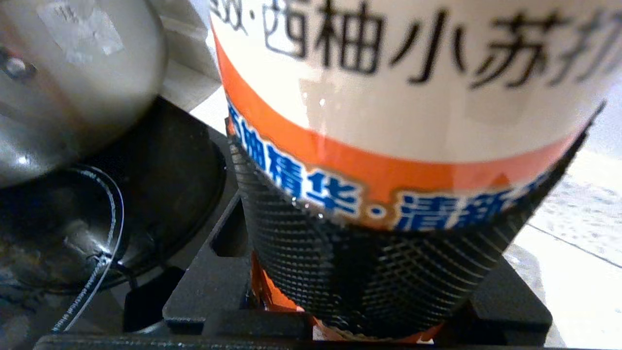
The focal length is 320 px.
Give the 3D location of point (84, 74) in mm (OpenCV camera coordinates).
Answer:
(-145, -67, 199)

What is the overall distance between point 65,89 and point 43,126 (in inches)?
1.08

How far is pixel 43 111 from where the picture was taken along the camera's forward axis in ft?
0.63

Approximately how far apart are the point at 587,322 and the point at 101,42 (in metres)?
0.30

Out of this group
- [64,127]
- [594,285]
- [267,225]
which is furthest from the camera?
[64,127]

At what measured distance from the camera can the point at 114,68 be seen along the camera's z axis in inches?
8.43

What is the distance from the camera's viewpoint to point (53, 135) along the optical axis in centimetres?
20.3

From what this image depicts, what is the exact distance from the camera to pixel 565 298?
14.0 centimetres

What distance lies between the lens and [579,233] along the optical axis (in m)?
0.16

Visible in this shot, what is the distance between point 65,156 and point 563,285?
0.30m

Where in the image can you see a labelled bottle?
[413,97]

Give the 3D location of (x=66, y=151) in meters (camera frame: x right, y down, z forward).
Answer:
(-0.168, -0.018, 0.213)

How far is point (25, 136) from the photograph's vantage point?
0.635 ft

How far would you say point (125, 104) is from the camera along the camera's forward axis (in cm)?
23.1

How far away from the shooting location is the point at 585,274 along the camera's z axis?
5.74 inches

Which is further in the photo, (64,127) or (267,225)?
(64,127)

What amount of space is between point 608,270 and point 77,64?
1.016ft

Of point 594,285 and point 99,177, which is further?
point 99,177
